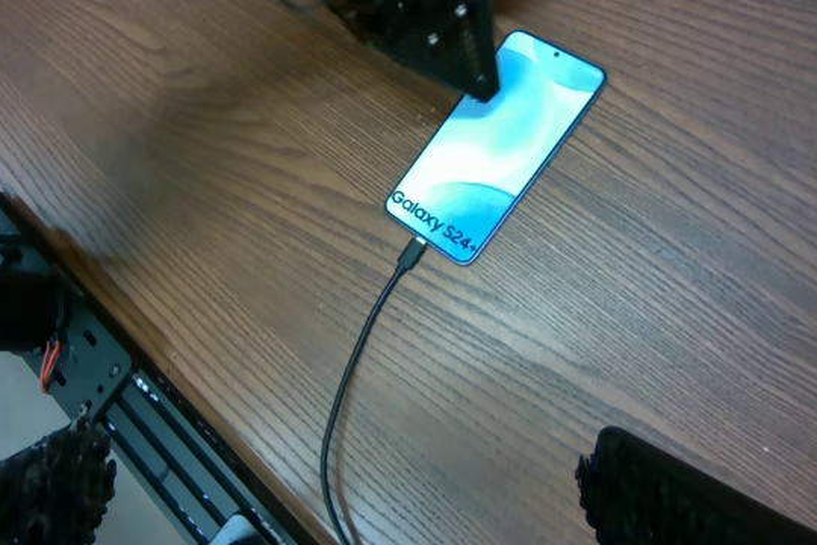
### how much further forward from the fingertips to the phone seen at (492, 146)
Use meters.
0.266 m more.

### Which direction and how far sideways to align the fingertips with the phone seen at (492, 146), in meters?
Roughly 0.091 m to the right.

### Give the up/down error between the gripper's forward axis and the phone seen at (492, 146), measured in the wrist camera view. Use meters.
You need 0.010 m up.

